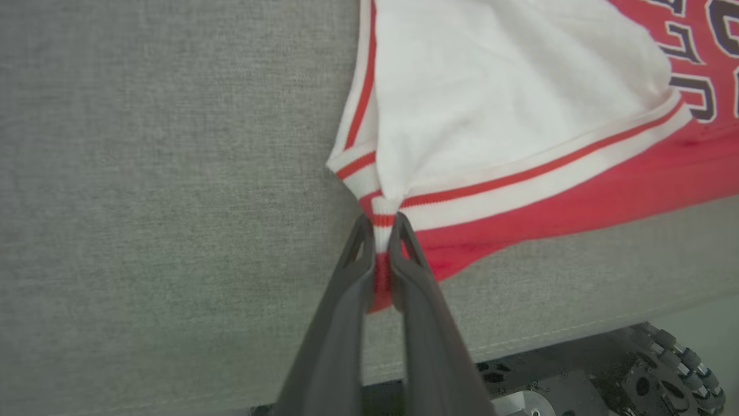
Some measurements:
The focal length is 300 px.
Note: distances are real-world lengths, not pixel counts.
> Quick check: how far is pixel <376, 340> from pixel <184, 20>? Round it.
About 0.16 m, straight-line.
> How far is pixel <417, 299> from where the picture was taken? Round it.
Looks like 0.07 m.
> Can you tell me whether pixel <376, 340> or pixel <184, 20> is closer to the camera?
Pixel <184, 20> is nearer.
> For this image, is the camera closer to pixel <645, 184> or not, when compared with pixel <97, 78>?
no
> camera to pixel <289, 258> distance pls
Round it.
The camera is 0.12 m from pixel <289, 258>.
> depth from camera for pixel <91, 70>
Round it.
About 0.11 m from the camera.
